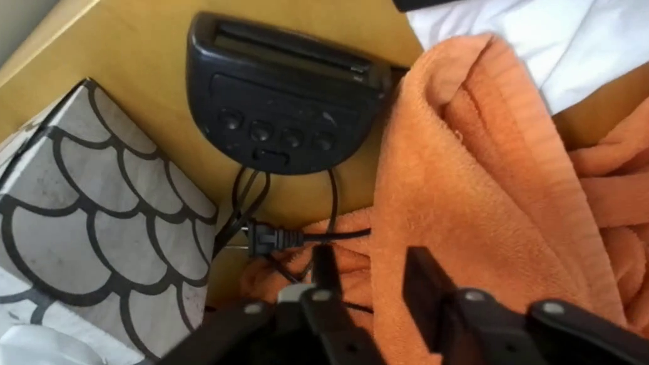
**Any idea how far the black alarm clock radio @ (287, 94) is from the patterned tissue box @ (111, 220) (mm)?**
The distance is about 100 millimeters.

**Would you mind estimating how wide the black alarm clock radio is (mm)?**
It measures about 90 millimeters.

**Depth reading at the plug (mm)?**
I'd say 298 millimeters.

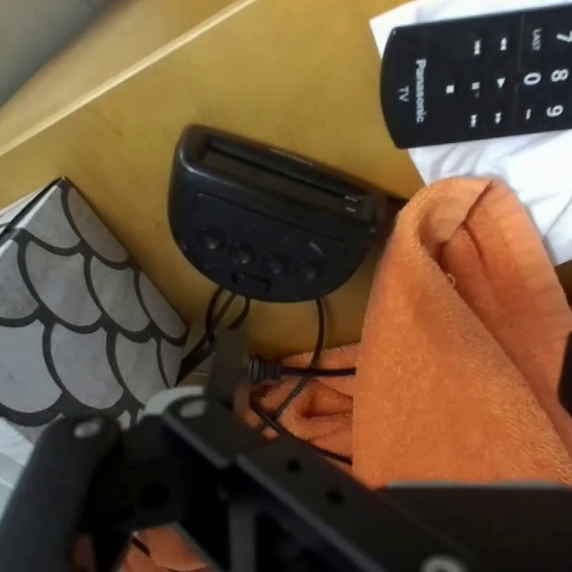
**Any idea how far the clock @ (276, 210) is from the towel @ (456, 381) (mm)?**
The distance is about 113 millimeters.

**Would you mind estimating how wide the clock is (mm)?**
It measures about 93 millimeters.

**Depth reading at the towel (mm)?**
I'd say 266 millimeters.

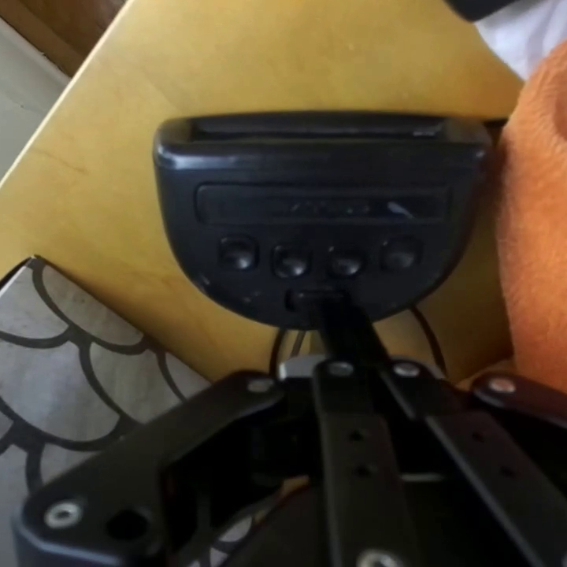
**Would you mind estimating how wide the black alarm clock is (mm)?**
It measures about 53 millimeters.

**Depth reading at the black alarm clock (mm)?**
I'd say 153 millimeters.

